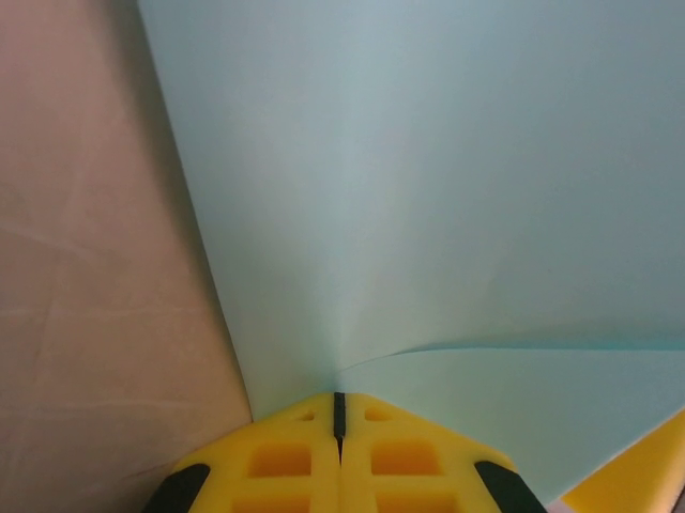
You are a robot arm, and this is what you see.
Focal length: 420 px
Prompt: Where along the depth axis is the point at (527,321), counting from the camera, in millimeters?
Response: 107

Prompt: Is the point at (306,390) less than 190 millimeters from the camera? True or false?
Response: True

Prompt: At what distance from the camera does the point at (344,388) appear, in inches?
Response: 3.5

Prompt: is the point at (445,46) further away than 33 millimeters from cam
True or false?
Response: True

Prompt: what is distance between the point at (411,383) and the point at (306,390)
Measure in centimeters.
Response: 2.4

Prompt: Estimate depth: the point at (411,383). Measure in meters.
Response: 0.091

